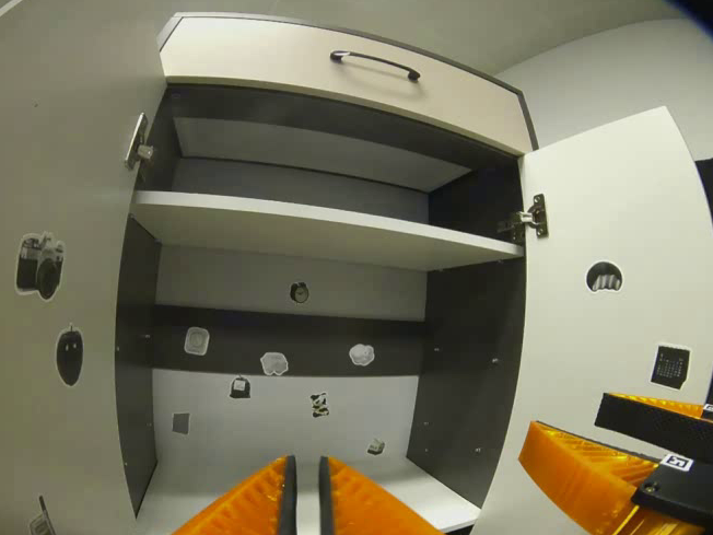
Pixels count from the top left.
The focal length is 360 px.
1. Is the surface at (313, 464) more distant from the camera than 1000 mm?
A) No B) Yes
A
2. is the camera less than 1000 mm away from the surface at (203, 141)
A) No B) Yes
B
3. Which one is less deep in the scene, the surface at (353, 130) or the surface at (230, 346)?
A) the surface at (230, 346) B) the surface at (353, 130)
B
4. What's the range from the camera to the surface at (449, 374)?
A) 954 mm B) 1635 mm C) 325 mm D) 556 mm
D
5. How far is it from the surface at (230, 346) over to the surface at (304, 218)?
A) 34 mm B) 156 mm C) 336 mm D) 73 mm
C
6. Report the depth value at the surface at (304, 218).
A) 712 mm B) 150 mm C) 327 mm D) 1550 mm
C
